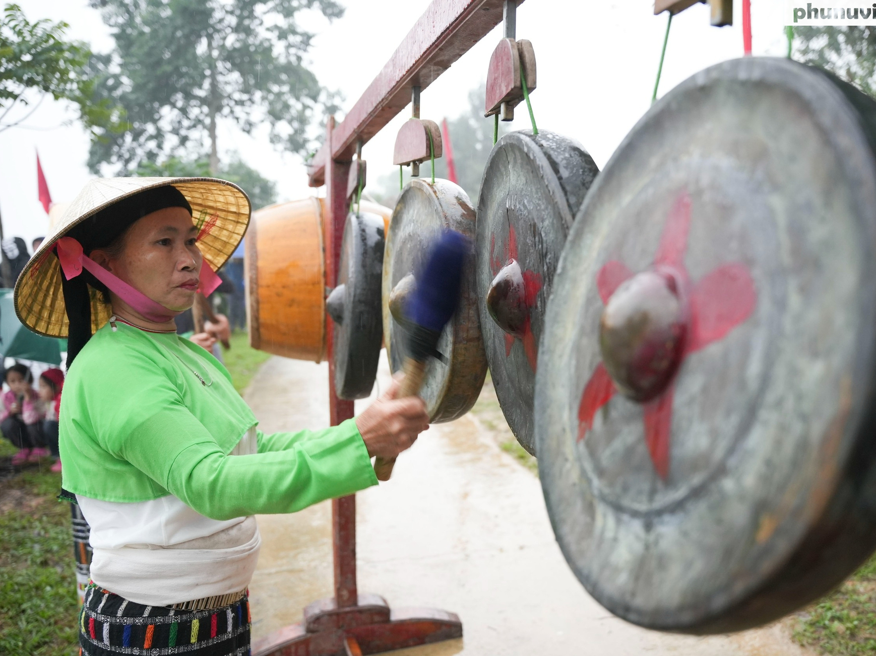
physical length of the second hanging gong near (523, 254) ... 44 centimeters
the wooden gong mallet near (429, 316) longest visible dimension ... 36 centimeters
the wooden gong mallet near (429, 316) / the third hanging gong near (745, 348) distance ... 54 centimeters
